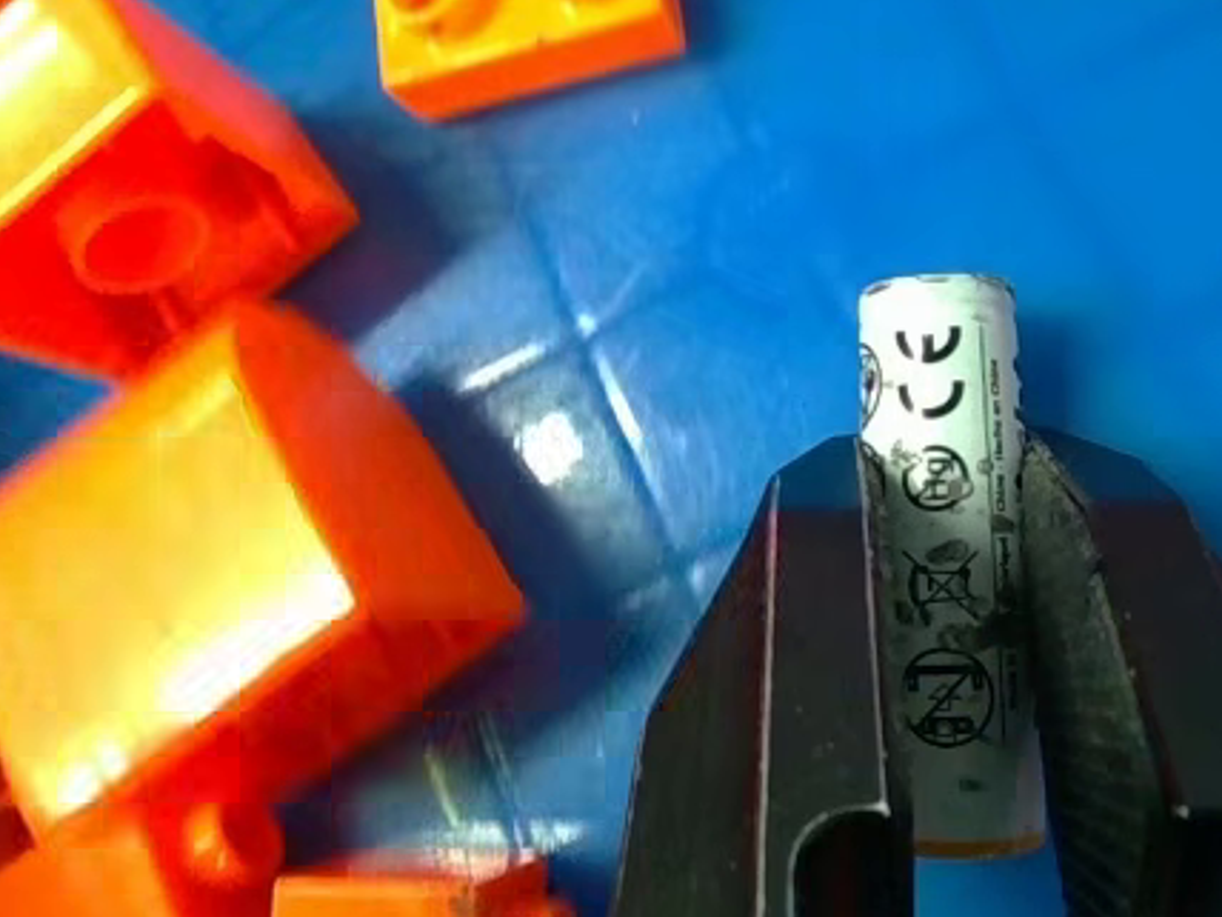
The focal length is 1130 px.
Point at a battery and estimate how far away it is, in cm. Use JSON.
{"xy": [937, 335], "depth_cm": 9.4}
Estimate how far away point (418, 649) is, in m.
0.098
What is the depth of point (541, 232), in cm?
12.3
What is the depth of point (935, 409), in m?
0.093
